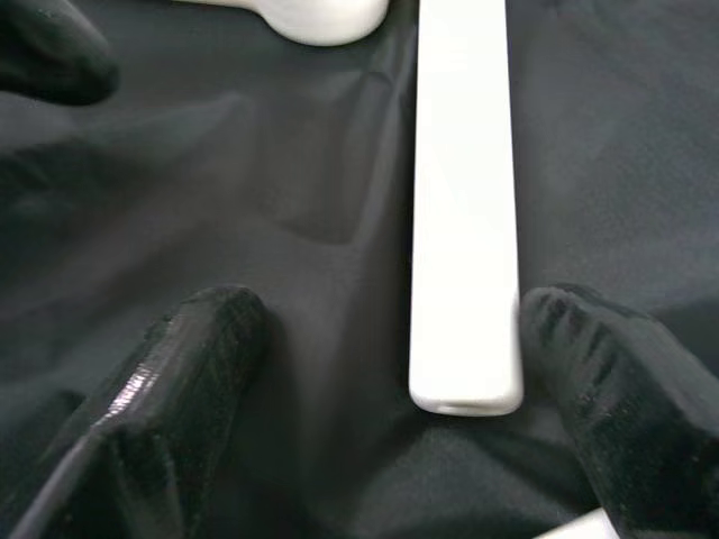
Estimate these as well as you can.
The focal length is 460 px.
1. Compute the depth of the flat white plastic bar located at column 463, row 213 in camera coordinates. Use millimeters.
109 mm.
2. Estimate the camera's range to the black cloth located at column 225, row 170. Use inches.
4.9 in.
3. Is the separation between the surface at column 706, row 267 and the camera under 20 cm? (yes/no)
Yes.
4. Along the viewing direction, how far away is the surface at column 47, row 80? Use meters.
0.100 m.
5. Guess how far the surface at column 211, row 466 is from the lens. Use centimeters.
6.9 cm.
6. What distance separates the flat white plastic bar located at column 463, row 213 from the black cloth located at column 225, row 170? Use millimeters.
65 mm.
